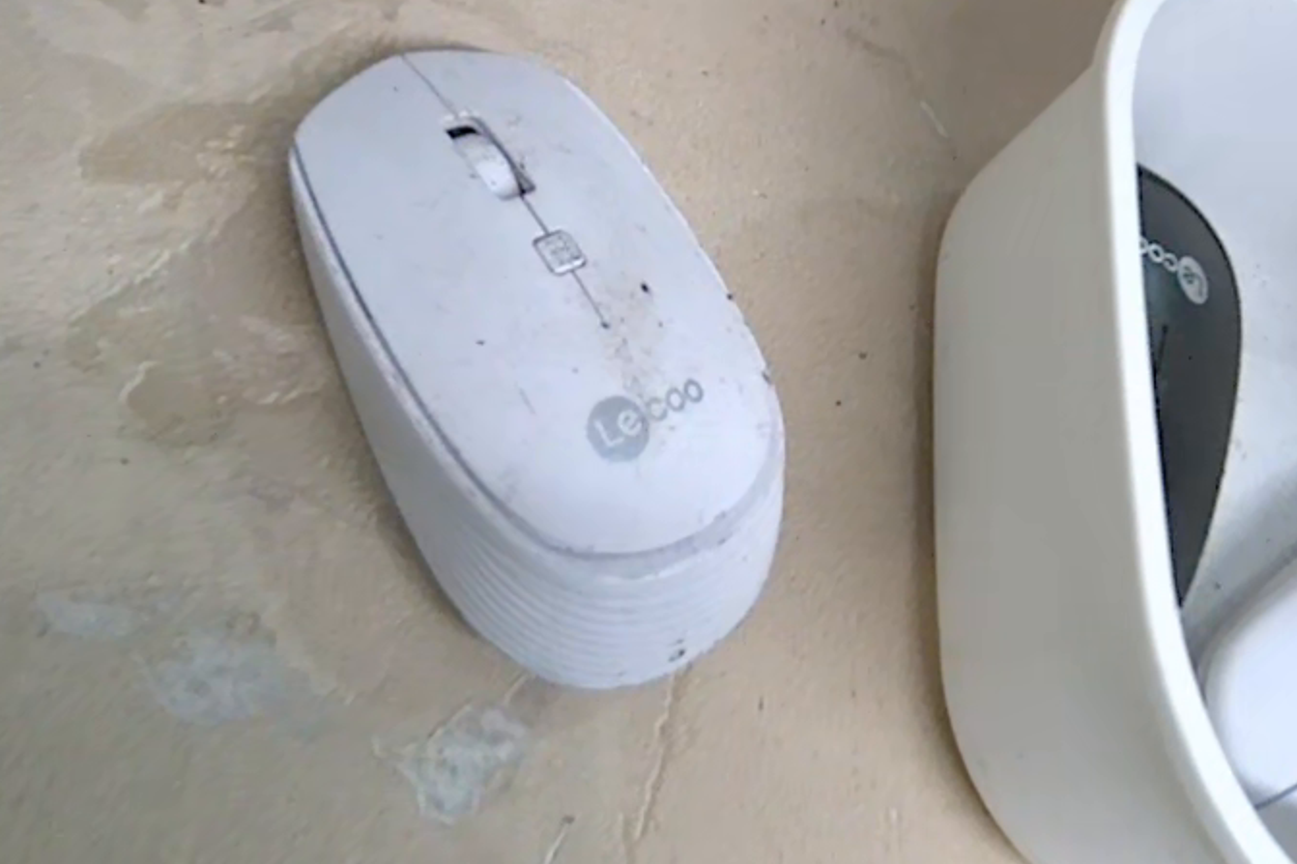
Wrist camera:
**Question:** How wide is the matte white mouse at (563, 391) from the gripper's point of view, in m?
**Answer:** approx. 0.057m

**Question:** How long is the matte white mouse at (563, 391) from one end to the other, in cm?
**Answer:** approx. 9.8cm

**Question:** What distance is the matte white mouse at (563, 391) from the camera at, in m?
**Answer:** approx. 0.181m

